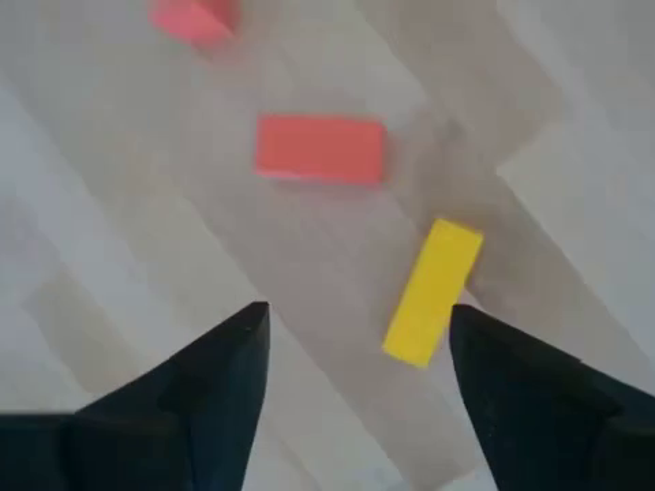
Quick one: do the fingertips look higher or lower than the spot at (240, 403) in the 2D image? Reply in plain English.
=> The fingertips are higher in the 2D image.
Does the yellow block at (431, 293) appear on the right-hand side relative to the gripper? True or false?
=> true
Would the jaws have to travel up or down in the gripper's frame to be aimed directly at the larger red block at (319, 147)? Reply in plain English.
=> In the gripper frame, the vertical direction toward the larger red block at (319, 147) is up.
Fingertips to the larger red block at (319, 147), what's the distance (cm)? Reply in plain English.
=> The larger red block at (319, 147) lies roughly 12.2cm from the fingertips.
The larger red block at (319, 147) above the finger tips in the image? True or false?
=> True.
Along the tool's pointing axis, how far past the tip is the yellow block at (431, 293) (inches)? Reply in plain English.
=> The gripper's remaining advance to be level with the yellow block at (431, 293) is 4.2in.
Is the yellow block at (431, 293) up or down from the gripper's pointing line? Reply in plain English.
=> In the gripper's frame, the vertical direction toward the yellow block at (431, 293) is down.
